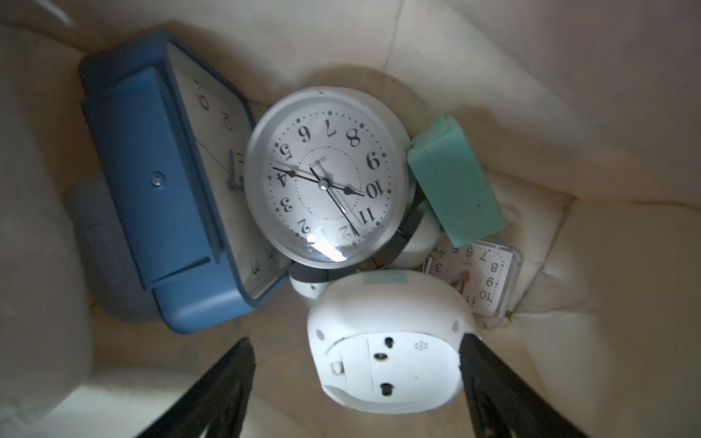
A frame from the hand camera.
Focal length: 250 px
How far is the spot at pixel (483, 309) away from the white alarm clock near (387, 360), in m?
0.095 meters
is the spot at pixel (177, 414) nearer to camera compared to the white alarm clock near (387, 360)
Yes
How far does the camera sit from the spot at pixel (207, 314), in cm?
13.9 centimeters
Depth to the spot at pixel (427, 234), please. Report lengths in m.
0.160 meters
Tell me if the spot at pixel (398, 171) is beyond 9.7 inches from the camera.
No
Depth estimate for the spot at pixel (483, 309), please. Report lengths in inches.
7.2 inches
